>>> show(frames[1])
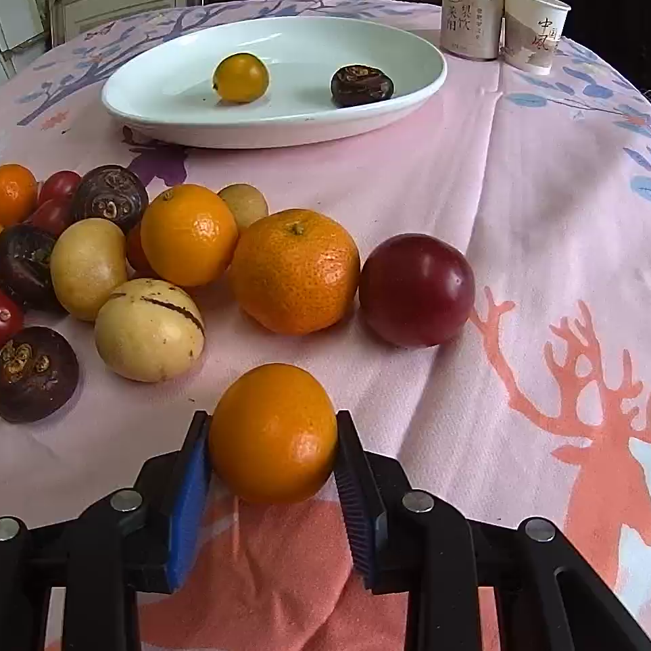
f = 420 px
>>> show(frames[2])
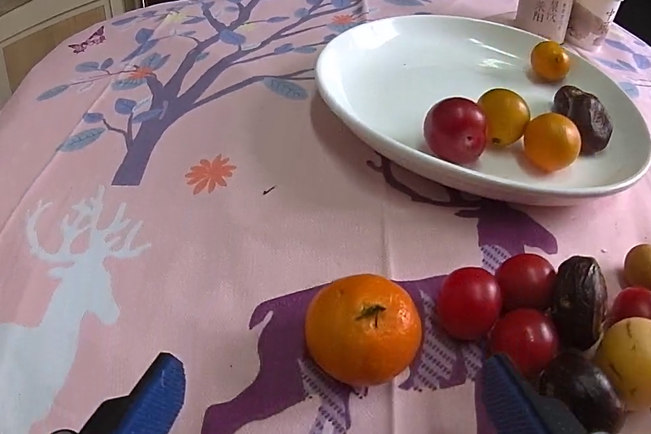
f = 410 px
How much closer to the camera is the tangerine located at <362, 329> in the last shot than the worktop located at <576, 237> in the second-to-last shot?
2.7 centimeters

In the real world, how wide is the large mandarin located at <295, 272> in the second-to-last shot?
About 4.4 centimeters

